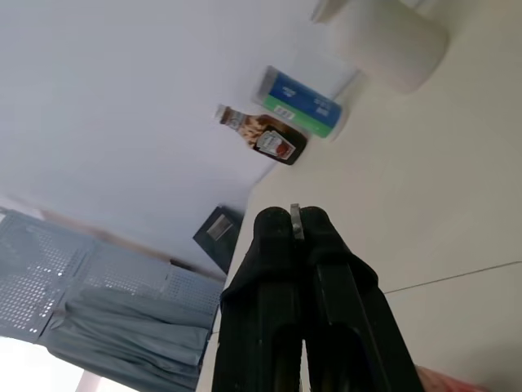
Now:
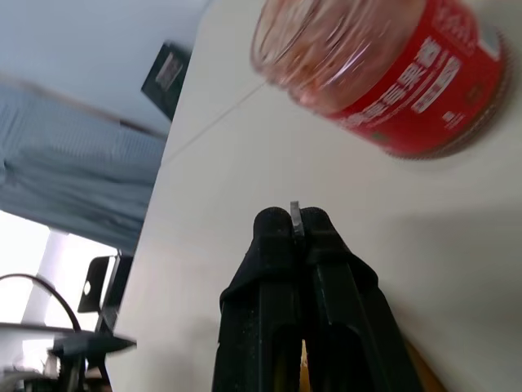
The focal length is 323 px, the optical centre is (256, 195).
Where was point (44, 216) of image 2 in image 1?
[90, 360]
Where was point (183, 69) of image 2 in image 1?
[234, 227]
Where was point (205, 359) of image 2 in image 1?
out of view
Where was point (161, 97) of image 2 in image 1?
[211, 246]
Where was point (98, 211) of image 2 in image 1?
[142, 353]
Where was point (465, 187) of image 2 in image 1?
out of view
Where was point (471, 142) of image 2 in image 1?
out of view
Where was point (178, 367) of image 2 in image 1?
out of view
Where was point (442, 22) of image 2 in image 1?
out of view
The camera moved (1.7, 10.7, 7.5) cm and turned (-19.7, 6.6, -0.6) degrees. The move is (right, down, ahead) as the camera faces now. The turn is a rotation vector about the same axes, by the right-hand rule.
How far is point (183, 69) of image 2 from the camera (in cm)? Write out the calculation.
In image 1: (234, 227)
Lens distortion: small
With the camera's turn undone = (234, 227) rotated by (19.7, -6.6, 0.6) degrees = (195, 113)
Shift in y = 113 − 69 = 44 px
Pixels from centre = 113 − 195 = -82 px
Depth = (focal length × move down − pixels from centre × move ahead) / shift = (323 × 10.7 − (-82) × 7.5) / 44 = (3456.1 − (-615)) / 44 = 4071.1 / 44 = 92.5 cm
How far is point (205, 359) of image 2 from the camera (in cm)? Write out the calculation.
In image 1: out of view, so can't triangulate
Estimated depth ≈ 25.9 cm
